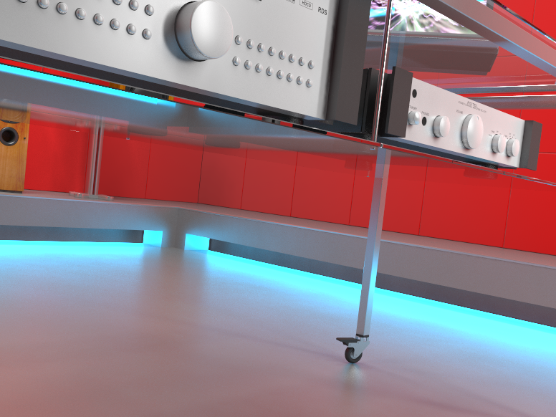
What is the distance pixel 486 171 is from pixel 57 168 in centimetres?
369

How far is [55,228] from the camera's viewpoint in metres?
3.54

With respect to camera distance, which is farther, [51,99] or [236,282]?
[236,282]

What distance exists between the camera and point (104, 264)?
2.88 meters

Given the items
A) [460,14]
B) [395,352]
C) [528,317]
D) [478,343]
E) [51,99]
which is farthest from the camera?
[528,317]

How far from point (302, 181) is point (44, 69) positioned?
3.88 m

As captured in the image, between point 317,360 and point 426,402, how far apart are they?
0.33 m

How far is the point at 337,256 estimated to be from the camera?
3.03 meters

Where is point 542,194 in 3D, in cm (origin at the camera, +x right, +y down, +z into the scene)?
(132, -7, 319)

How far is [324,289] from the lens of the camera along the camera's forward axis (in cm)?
286

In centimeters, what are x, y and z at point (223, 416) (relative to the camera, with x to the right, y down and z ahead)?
(-10, 38, 114)

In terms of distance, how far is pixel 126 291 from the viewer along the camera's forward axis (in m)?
2.25

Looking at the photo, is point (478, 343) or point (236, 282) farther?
point (236, 282)

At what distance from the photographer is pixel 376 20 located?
96cm

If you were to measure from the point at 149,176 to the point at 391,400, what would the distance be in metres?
3.58

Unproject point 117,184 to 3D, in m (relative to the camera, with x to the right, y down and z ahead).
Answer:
(-1.14, -0.17, 4.48)

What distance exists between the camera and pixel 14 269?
2469mm

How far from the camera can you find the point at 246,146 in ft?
3.01

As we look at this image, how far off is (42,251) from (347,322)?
5.50 feet

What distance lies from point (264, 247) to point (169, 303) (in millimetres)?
1282

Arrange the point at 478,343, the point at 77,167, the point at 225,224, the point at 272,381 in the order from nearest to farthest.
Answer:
the point at 272,381 → the point at 478,343 → the point at 225,224 → the point at 77,167

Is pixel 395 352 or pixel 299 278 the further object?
pixel 299 278

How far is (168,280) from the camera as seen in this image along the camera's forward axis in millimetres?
2611
